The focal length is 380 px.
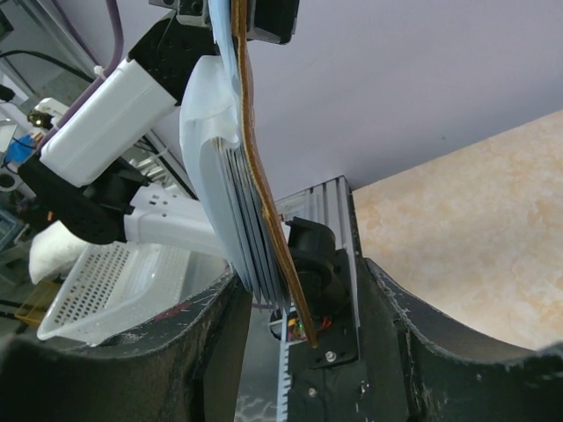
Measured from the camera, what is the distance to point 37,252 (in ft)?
7.82

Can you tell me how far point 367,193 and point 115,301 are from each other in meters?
0.59

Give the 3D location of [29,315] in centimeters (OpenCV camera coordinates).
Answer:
(-156.7, 65.1, 249.6)

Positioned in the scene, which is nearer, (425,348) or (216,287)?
(425,348)

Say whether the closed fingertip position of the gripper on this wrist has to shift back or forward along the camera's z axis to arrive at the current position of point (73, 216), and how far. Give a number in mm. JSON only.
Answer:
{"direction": "forward", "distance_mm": 303}

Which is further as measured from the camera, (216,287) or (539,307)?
(539,307)

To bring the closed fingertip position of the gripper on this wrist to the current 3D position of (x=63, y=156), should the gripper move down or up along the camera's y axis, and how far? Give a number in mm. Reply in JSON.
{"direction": "up", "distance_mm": 77}

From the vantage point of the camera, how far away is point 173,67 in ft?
1.04

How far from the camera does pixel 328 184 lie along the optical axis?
2.611 feet

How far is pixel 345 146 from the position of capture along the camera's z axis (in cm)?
74.7

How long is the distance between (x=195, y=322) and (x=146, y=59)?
29.1 cm

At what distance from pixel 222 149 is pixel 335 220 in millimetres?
611

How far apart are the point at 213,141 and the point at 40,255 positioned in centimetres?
268.2

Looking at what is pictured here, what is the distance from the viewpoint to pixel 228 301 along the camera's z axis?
103 millimetres

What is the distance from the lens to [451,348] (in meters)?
0.06

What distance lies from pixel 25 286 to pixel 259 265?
3.54 meters

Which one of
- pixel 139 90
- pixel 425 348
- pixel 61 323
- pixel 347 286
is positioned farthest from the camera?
pixel 61 323

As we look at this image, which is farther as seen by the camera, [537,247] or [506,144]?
[506,144]

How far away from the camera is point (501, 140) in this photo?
0.63 meters

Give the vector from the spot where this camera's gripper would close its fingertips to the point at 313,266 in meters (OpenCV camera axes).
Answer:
(0.031, 0.047, 0.319)

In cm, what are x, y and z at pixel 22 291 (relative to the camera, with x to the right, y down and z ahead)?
(-192.4, 60.1, 298.7)

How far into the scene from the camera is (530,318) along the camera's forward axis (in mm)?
409

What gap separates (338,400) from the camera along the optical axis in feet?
1.50

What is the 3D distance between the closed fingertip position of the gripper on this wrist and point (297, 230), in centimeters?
34.6

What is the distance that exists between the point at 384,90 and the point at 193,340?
26.39 inches

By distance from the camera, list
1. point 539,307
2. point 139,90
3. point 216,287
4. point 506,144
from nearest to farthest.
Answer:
point 216,287 → point 139,90 → point 539,307 → point 506,144

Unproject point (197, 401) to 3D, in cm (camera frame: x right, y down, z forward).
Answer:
(-1.7, 3.8, 7.7)
